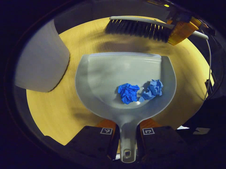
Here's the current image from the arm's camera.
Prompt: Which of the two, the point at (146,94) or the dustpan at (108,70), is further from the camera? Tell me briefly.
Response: The dustpan at (108,70) is further away.

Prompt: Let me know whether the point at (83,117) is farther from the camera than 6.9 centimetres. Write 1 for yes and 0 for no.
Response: 1

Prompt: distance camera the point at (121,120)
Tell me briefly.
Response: It's about 10.4 centimetres away.

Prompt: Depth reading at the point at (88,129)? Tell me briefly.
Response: Maybe 7.4 centimetres.

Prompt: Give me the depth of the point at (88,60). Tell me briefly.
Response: I'd say 15.7 centimetres.

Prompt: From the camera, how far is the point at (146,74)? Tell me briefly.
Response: About 14.4 centimetres from the camera.

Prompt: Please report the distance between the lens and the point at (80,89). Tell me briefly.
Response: I'd estimate 13.5 centimetres.

